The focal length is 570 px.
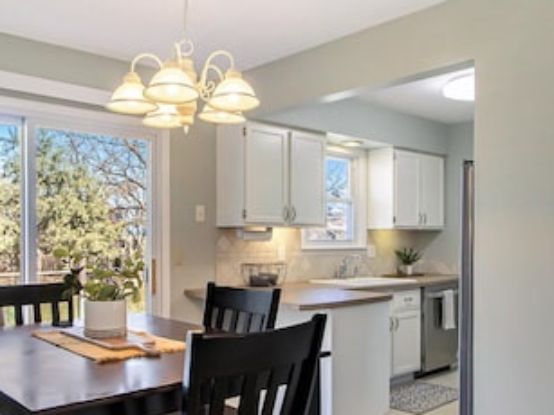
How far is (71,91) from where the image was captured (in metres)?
3.48

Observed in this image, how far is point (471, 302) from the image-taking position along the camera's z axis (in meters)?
2.90

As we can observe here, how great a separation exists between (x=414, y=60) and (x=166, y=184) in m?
1.82

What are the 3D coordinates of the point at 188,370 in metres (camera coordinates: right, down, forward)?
(-0.21, 0.39, 1.32)

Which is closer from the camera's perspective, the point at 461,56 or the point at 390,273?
the point at 461,56

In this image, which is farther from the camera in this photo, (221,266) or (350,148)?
(350,148)

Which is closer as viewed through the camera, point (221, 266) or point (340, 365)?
point (340, 365)

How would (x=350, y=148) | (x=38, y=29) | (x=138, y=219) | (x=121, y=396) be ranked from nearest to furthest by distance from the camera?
(x=121, y=396), (x=38, y=29), (x=138, y=219), (x=350, y=148)

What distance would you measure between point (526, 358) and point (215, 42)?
246cm

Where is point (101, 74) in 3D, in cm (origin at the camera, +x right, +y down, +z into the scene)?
(-114, -85, 370)

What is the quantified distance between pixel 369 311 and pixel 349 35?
1699 millimetres

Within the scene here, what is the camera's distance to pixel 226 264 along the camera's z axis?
433 centimetres

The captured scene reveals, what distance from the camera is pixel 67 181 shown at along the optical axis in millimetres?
3570

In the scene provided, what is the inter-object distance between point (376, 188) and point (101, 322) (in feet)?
12.9

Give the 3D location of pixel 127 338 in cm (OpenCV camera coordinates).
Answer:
(-58, 50, 213)

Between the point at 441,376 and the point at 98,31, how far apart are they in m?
4.09

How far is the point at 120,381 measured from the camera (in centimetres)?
154

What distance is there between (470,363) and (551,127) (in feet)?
4.09

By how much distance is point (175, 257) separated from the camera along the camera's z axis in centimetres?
397

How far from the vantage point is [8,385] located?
1.48 metres

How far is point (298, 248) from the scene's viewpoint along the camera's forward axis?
5.04 m

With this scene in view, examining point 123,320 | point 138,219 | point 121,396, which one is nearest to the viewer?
point 121,396

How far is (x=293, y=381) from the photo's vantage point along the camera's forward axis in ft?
5.21
